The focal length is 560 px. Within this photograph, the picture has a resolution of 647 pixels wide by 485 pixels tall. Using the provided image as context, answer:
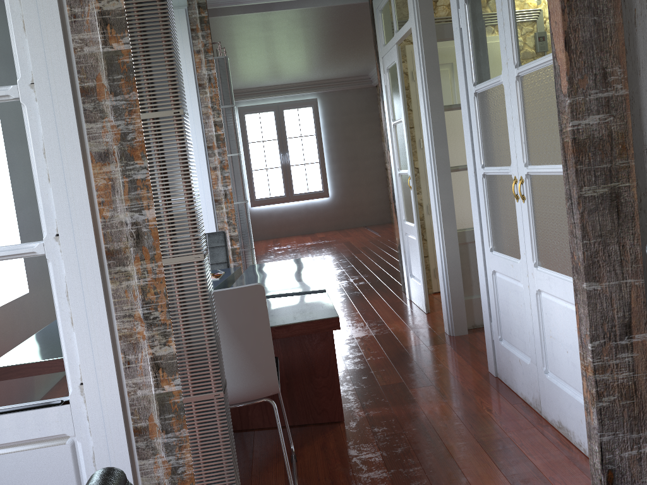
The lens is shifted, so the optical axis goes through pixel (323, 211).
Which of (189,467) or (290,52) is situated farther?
(290,52)

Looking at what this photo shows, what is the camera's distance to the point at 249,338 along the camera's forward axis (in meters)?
1.99

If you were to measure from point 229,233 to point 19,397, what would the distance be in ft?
10.2

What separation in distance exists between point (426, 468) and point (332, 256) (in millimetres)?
5839

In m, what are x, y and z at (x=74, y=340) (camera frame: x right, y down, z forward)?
(-0.70, 0.36, 1.57)

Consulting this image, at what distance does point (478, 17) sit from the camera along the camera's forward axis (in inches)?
110

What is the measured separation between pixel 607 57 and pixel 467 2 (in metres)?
1.51

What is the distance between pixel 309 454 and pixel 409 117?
332 cm

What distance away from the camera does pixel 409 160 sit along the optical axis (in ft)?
14.7

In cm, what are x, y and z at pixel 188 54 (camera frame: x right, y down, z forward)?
(-110, -127, 455)

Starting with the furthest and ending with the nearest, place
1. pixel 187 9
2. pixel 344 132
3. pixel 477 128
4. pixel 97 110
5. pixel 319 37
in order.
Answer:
pixel 344 132 → pixel 319 37 → pixel 187 9 → pixel 477 128 → pixel 97 110

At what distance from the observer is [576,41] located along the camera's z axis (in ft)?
5.04

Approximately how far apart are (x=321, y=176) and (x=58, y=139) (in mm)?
9706

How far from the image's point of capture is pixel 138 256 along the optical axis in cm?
155

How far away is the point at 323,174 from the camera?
11.2 m

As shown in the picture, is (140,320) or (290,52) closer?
(140,320)

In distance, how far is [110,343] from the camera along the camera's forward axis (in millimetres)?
1571

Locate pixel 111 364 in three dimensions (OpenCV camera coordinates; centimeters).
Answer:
(-60, 43, 157)

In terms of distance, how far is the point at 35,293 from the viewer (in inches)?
61.7

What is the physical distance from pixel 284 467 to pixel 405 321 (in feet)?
7.09

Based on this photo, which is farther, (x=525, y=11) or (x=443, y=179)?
(x=443, y=179)

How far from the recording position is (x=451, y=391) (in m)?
3.03

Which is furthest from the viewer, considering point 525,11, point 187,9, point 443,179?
point 187,9
